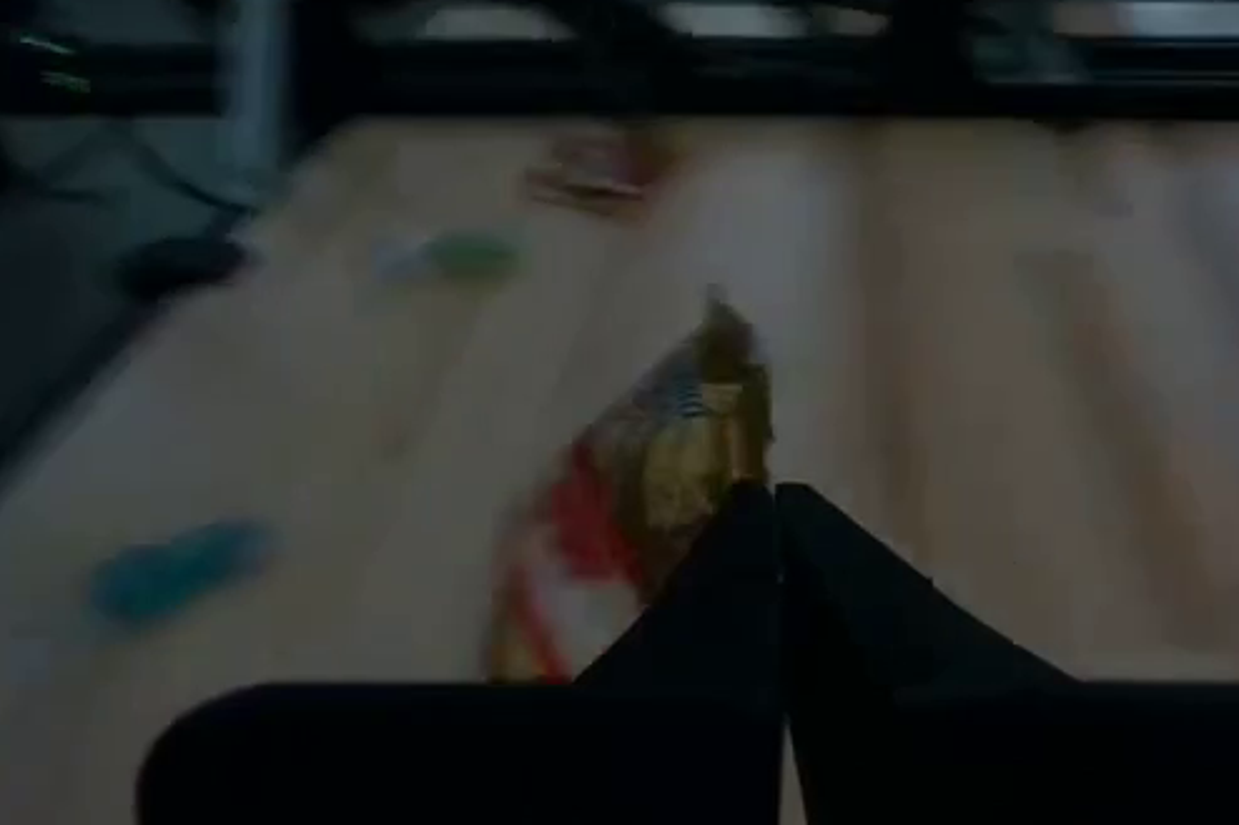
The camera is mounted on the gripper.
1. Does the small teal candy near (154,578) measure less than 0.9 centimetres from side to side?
No.
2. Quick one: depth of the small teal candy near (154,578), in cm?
~25.6 centimetres.
